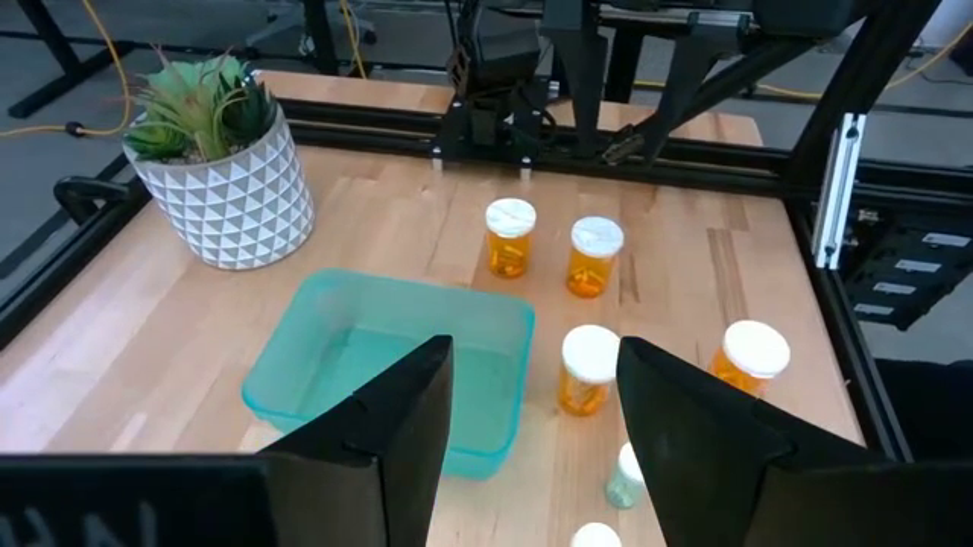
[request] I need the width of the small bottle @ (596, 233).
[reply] 1.5 in
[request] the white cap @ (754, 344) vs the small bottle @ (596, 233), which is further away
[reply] The small bottle
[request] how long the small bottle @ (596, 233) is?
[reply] 2.9 in
